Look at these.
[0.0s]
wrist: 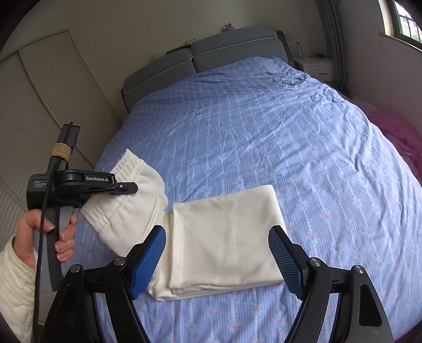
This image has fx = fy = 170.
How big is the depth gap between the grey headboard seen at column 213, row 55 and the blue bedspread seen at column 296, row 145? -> 0.830 metres
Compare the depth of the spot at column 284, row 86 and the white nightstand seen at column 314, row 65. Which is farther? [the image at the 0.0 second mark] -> the white nightstand seen at column 314, row 65
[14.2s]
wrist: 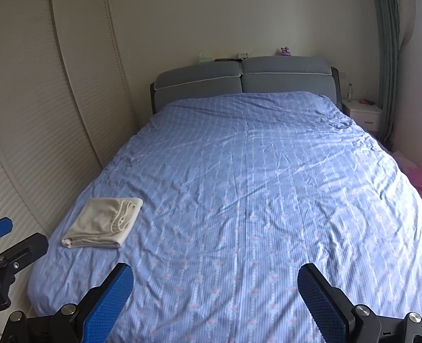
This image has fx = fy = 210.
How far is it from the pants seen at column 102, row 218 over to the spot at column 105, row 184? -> 0.359 metres
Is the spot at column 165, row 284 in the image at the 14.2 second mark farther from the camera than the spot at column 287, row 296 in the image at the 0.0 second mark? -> yes
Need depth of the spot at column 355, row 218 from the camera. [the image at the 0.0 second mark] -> 0.284 metres
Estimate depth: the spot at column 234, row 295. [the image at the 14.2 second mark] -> 0.475 metres
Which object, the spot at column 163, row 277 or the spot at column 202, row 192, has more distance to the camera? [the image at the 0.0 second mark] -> the spot at column 202, row 192
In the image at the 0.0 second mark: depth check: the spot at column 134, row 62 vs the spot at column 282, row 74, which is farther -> the spot at column 134, row 62
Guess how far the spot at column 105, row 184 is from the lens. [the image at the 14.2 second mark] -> 1.054 metres
